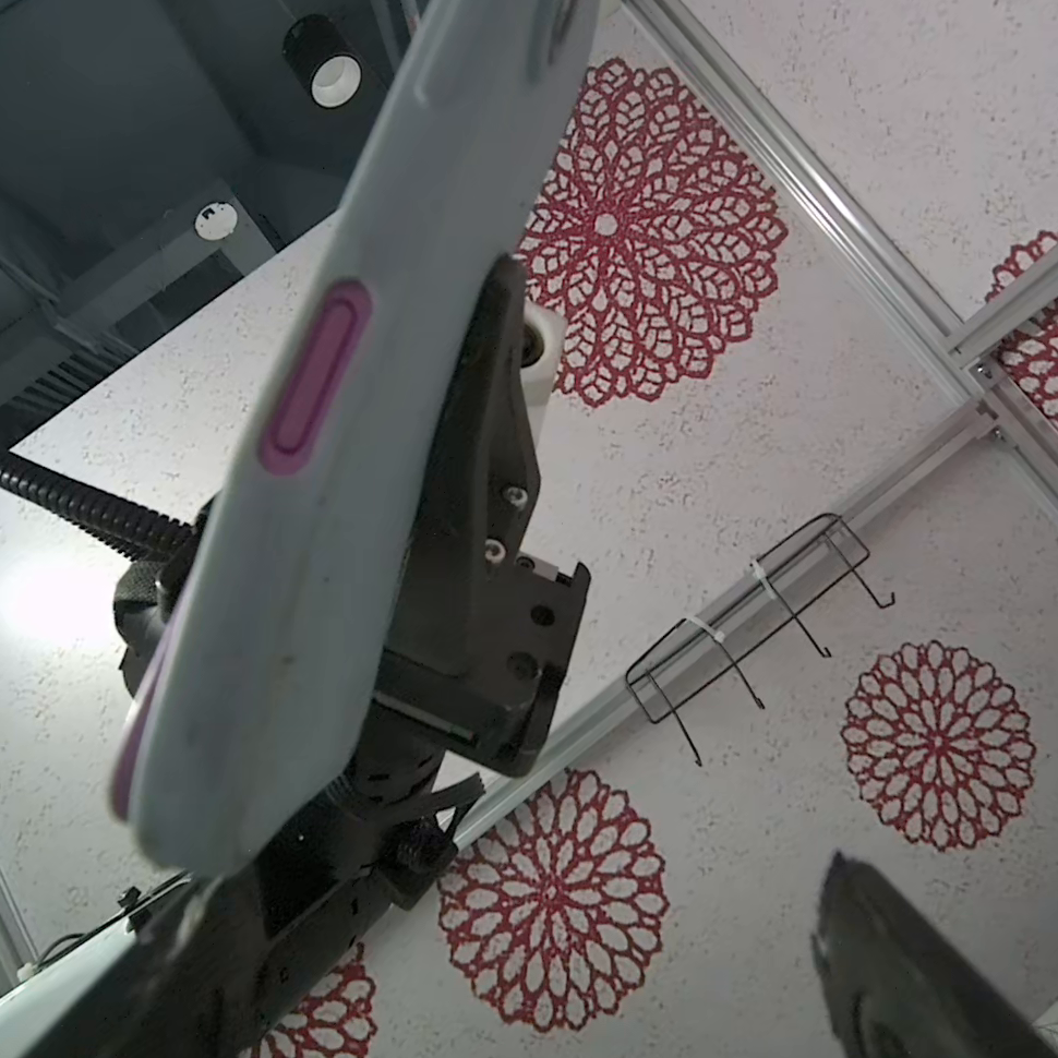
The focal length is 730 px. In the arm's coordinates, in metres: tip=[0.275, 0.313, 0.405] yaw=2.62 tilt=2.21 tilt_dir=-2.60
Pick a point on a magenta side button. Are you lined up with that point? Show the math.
Magenta side button: at (319, 394)
Where the gripper would land if it went straight down: (536, 904)
Gap right in the image ≈ 0.010 m (measured parallel to the ground, though from here the point appears left of the landing spot)
Gap up in the image ≈ -0.033 m (measured parallel to the ground, though from here the point appears above the landing spot)
Image right, in the arm's axes = (cos(yaw), sin(yaw)) = (cos(2.62), sin(2.62)) = (-0.867, 0.498)
Image up, in the arm's axes = (-sin(yaw), cos(yaw)) = (-0.498, -0.867)
Move = gap right × image right + gap up × image up = 0.010 × (-0.867, 0.498) + (-0.033) × (-0.498, -0.867) = (0.008, 0.034) m
Target = tip + move = (0.275, 0.313) + (0.008, 0.034) = (0.283, 0.347) m
Length of the move = √(0.008² + 0.034²) = 0.035 m
Lined up (within 0.02 m)? 0.035 ≥ 0.02, so no
